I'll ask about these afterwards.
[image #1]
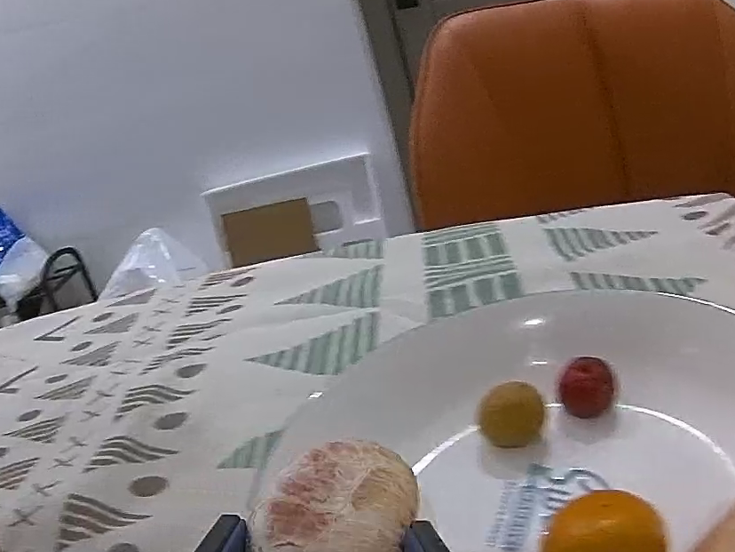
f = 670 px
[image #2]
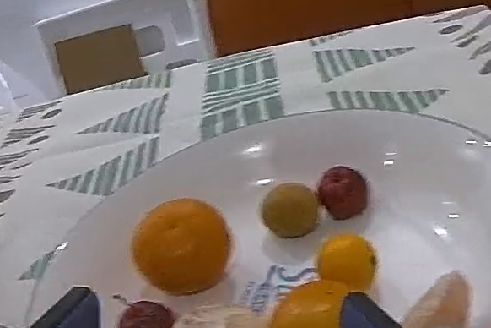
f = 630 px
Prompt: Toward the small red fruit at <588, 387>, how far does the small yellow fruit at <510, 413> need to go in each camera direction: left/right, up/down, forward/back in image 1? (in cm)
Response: Right 3.2cm, up 1.0cm, back 0.0cm.

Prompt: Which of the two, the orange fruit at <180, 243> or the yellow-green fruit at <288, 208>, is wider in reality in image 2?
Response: The orange fruit.

